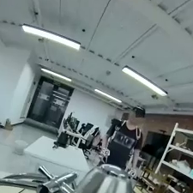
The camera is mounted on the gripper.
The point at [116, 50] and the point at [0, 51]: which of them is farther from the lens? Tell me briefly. Looks like the point at [0, 51].
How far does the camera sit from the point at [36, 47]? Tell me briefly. Roughly 4.23m from the viewpoint.
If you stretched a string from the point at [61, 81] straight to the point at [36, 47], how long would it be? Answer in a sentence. That's roughly 1.58m.
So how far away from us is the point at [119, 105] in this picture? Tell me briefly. 5.68m.
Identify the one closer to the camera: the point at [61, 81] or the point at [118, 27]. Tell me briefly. The point at [118, 27], it seems.
